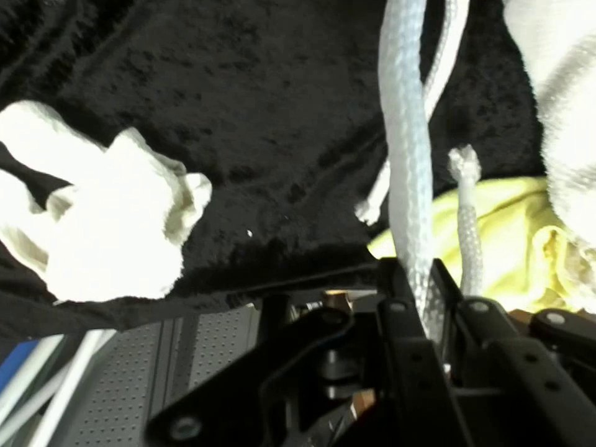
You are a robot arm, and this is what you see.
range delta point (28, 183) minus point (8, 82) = 5.7 cm.
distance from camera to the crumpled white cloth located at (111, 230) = 33.2 cm.
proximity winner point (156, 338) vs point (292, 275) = Point (292, 275).
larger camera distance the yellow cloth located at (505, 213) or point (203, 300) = Point (203, 300).
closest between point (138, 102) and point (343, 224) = Point (138, 102).
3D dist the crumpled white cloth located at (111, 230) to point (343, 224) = 18.6 cm.
